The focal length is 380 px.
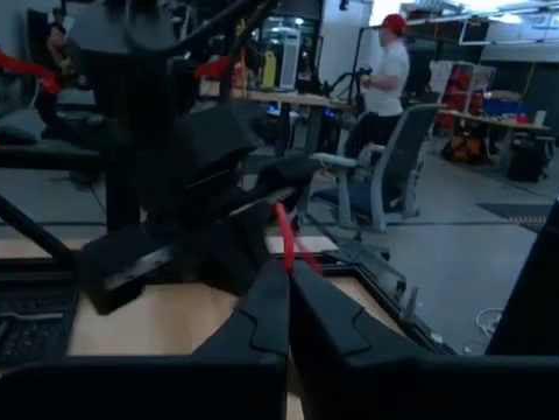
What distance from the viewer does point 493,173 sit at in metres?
5.872

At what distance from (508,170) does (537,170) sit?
0.336 meters

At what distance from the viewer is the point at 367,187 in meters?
2.249

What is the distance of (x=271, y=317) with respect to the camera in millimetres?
70

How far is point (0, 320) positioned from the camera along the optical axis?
47.8 cm

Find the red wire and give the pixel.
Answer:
(287, 243)

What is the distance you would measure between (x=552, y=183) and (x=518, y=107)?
1.128 m

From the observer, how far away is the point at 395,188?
219.9cm

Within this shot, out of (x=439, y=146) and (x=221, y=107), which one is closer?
(x=221, y=107)

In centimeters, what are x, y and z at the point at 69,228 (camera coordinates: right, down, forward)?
(-146.4, 12.6, 251.4)

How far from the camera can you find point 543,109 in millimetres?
5246

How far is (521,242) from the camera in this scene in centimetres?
354.7

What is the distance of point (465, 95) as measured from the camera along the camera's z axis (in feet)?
18.474

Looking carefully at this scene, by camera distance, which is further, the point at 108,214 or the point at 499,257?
the point at 499,257

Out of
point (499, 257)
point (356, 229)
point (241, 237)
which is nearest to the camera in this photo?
point (241, 237)

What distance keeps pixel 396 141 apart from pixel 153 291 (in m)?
1.690

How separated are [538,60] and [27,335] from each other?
6315mm

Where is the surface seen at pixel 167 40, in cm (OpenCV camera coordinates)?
(-7.0, -10.5, 22.9)
